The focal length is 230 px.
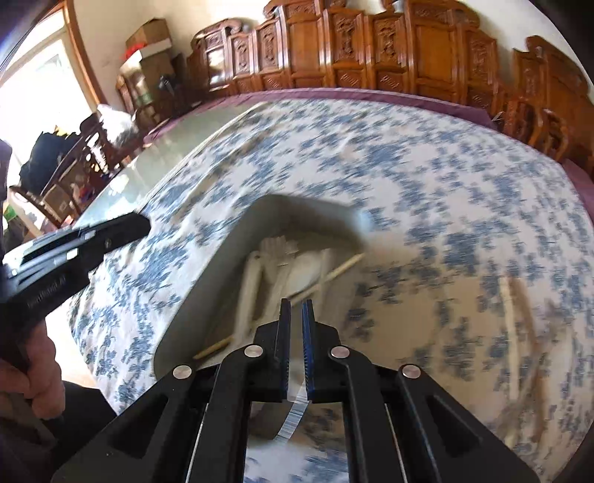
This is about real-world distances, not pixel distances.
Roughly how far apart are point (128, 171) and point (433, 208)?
810 millimetres

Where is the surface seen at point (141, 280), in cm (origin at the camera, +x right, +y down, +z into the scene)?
(-21.7, 4.2, 26.7)

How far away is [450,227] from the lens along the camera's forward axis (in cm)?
22.9

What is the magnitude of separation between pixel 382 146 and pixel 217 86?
5.234ft

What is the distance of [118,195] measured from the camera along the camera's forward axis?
475 mm

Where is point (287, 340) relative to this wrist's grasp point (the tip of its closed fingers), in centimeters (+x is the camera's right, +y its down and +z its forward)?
(-0.4, 0.1, -3.9)

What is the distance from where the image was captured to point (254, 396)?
0.217 feet

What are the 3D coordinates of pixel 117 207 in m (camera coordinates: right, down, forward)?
(-0.439, -0.105, 0.429)

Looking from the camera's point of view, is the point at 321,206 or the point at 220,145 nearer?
the point at 321,206

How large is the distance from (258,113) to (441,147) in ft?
1.584

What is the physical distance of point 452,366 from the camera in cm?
14.5

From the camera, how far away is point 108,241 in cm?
10.8

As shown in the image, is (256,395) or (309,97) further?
(309,97)

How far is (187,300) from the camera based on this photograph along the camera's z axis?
0.174 meters

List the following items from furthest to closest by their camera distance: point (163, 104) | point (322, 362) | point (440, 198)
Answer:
point (163, 104) → point (440, 198) → point (322, 362)

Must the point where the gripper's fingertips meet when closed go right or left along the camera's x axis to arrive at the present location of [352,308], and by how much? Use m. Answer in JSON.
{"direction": "right", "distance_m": 0.050}

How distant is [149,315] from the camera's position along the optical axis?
0.231 meters

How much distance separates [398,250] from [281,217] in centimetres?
13.3

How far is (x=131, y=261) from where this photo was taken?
11.67 inches

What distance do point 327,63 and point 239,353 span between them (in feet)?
4.518

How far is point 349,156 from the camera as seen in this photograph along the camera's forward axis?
34.4 centimetres

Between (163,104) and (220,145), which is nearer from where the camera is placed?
(220,145)

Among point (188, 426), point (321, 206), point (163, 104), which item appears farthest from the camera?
point (163, 104)

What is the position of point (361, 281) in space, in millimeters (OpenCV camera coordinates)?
(64, 30, 214)

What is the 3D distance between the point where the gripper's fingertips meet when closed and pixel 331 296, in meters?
0.086

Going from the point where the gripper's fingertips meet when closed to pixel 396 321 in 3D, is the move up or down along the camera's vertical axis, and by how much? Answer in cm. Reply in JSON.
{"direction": "down", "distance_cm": 2.7}

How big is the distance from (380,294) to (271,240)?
0.118m
